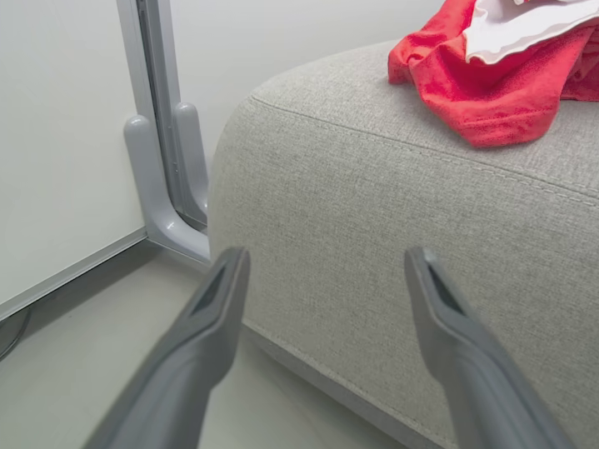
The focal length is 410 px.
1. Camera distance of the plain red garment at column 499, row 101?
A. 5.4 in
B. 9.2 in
B. 9.2 in
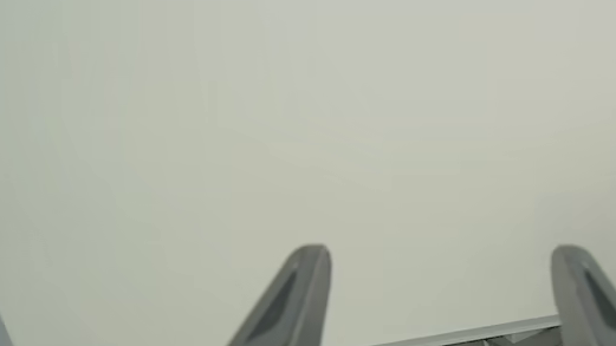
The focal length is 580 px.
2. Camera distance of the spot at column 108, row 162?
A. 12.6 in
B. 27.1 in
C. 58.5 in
B. 27.1 in
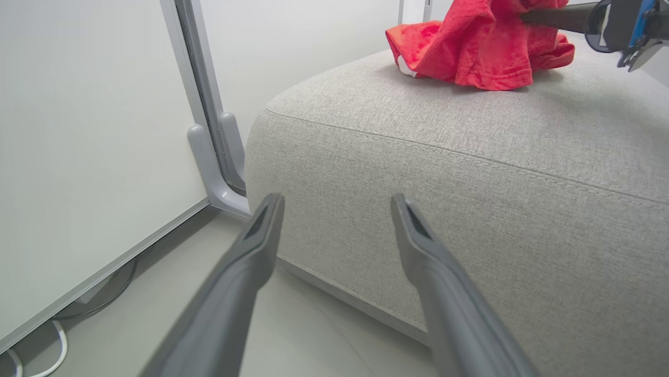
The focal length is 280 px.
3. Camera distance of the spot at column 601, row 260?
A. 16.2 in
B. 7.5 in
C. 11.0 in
B. 7.5 in
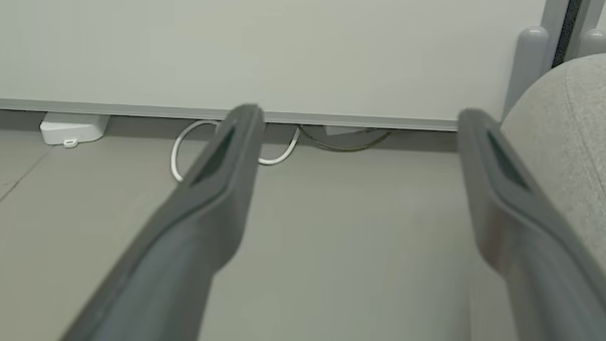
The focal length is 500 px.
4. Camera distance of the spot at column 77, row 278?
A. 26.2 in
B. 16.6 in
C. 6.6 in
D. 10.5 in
A. 26.2 in
